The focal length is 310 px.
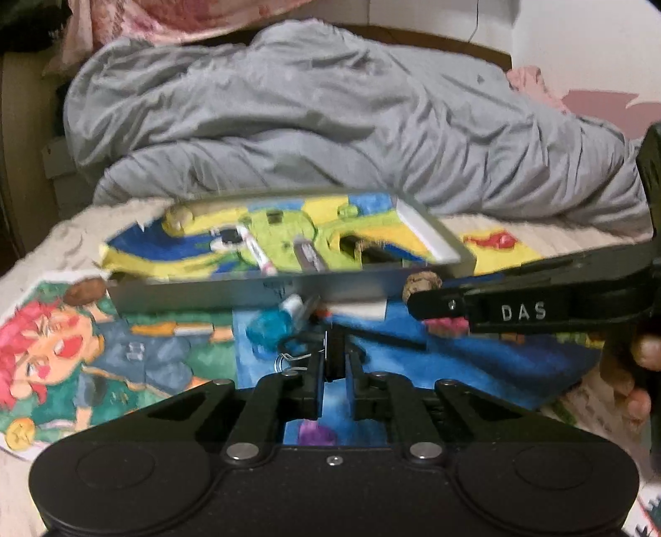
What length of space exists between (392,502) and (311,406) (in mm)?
50

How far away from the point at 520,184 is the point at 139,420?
529 mm

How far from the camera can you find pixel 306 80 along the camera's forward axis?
50.8cm

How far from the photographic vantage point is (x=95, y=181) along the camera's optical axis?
0.60 metres

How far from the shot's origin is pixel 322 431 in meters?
0.16

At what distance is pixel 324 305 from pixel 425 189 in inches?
11.87

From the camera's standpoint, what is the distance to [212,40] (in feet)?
2.92

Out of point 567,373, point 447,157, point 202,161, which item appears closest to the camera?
point 567,373

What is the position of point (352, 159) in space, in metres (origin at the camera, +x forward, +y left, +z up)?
(0.488, -0.035, 0.177)

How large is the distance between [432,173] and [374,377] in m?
0.44

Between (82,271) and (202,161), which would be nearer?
(82,271)

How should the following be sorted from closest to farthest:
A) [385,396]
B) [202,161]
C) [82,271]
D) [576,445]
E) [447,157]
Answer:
[576,445] < [385,396] < [82,271] < [447,157] < [202,161]

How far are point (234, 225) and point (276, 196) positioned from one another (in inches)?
3.58

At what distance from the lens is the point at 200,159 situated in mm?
515

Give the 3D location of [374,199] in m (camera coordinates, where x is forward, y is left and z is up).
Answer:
(0.474, -0.068, 0.108)

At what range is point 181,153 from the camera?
527 millimetres

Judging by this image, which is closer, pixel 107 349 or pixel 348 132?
pixel 107 349

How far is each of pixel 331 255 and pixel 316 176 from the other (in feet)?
0.64

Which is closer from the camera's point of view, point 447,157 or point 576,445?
point 576,445

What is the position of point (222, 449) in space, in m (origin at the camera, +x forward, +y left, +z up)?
(0.059, 0.025, -0.040)

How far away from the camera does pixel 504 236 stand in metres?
0.39

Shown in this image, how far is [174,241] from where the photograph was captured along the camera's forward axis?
1.216ft

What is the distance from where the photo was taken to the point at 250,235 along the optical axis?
36.6 centimetres
